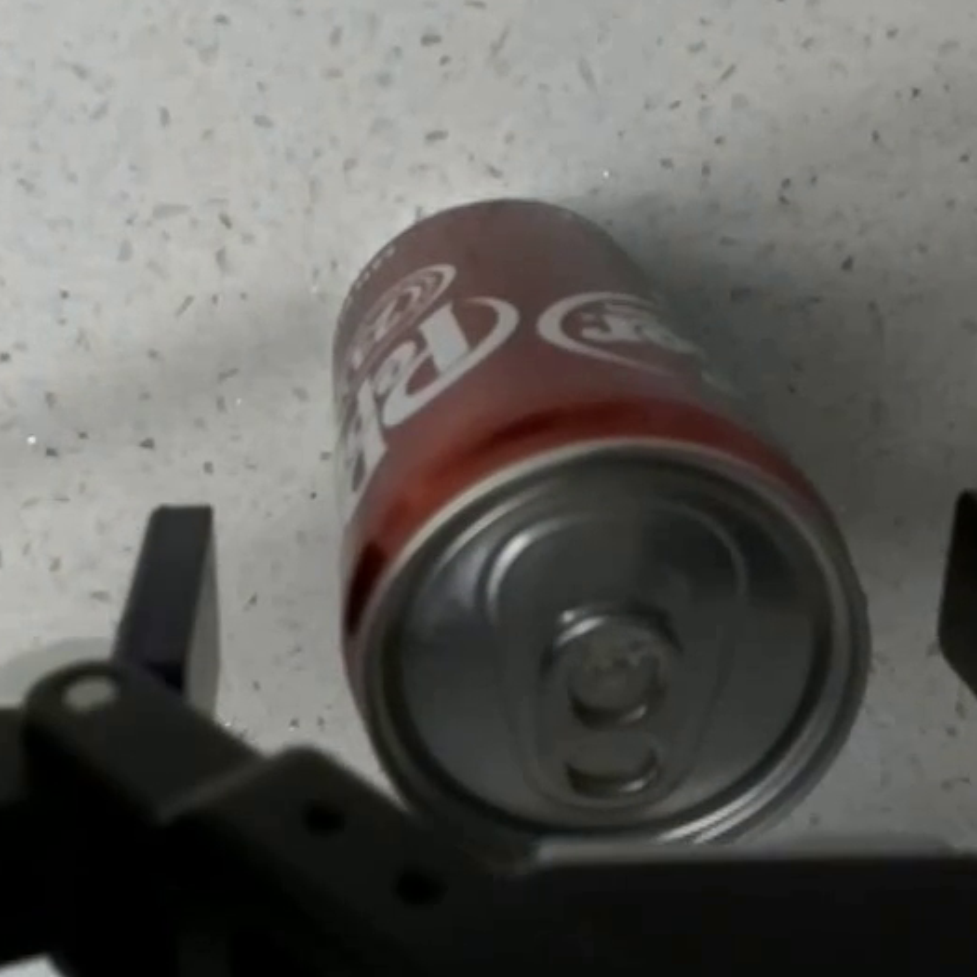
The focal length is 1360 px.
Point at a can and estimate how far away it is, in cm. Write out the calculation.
Position in the image: (600, 587)
Edges: (344, 536), (827, 507)
Size in pixels = √((827 - 344)² + (536 - 507)²) = 484 px
Real size ≈ 5.1 cm
Distance from the camera = focal length · real size / size in pixels = 1360 · 5.1 / 484 = 14.3 cm
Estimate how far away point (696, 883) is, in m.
0.091
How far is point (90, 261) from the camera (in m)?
0.234
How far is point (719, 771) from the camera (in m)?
0.149
